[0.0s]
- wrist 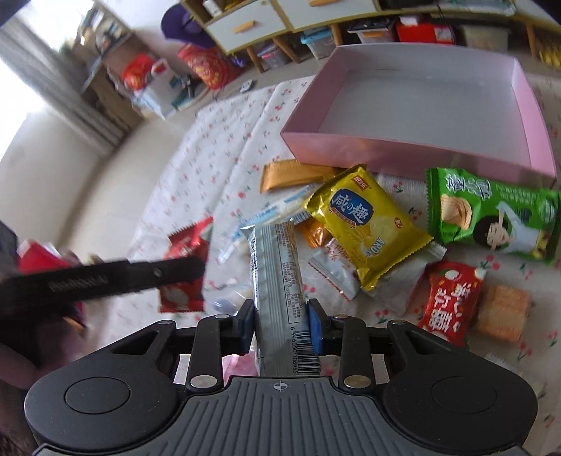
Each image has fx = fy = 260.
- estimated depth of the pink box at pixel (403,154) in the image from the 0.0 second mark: 0.19 m
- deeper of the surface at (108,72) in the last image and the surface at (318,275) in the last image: the surface at (108,72) in the last image
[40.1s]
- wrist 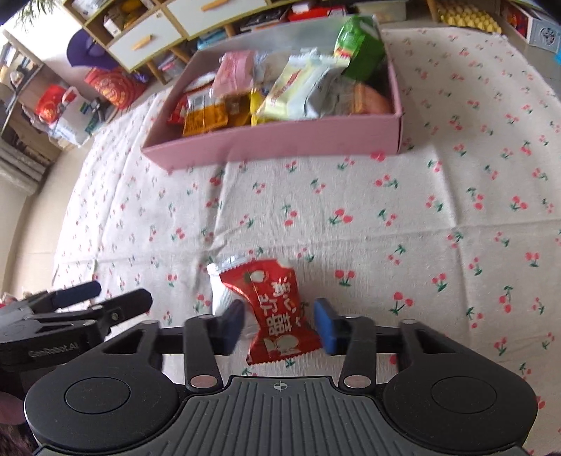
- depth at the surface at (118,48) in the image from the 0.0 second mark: 1.21 m
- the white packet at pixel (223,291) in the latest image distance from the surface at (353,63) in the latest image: 0.21 m
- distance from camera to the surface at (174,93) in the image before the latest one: 1.48 m
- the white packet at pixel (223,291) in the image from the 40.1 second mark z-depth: 0.15 m
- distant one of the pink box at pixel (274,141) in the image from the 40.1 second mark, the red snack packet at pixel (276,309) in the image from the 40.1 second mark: the pink box
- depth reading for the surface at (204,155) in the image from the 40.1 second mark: 0.24 m
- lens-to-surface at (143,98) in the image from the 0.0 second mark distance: 1.43 m
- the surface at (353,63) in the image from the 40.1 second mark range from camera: 0.19 m
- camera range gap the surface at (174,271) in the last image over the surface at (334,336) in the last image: 0.14 m
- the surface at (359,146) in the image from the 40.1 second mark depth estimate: 0.20 m
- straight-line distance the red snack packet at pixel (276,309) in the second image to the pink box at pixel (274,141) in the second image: 0.14 m
